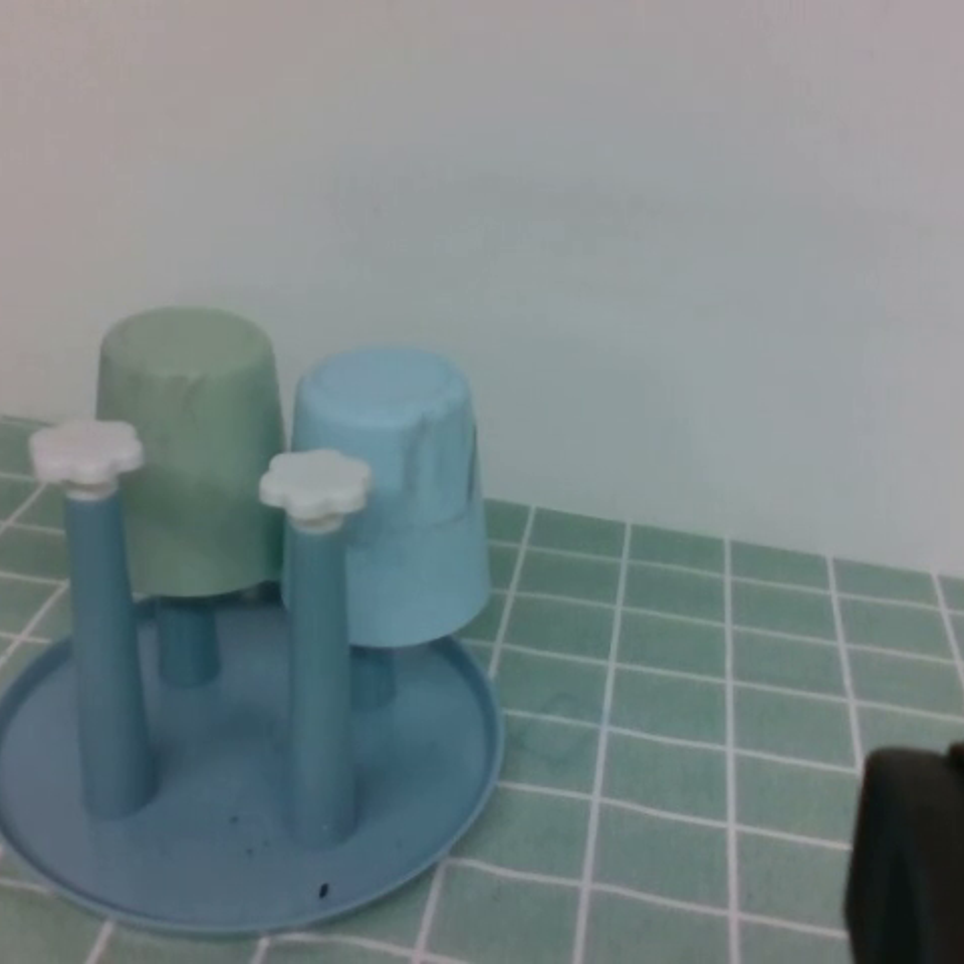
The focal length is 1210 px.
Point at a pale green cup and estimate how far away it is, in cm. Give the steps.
Location: (189, 442)
Endpoints: (177, 308), (210, 595)
Size in pixels = sqrt((210 - 177)^2 + (595 - 308)^2) = 289 px
True size: about 8.4 cm
Depth = focal length * true size / size in pixels = 1210 * 8.4 / 289 = 35.2 cm
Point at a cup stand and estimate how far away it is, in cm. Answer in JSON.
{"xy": [227, 844], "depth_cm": 33.8}
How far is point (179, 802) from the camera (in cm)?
34.9
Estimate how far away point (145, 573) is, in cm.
35.3
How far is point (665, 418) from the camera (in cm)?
47.2
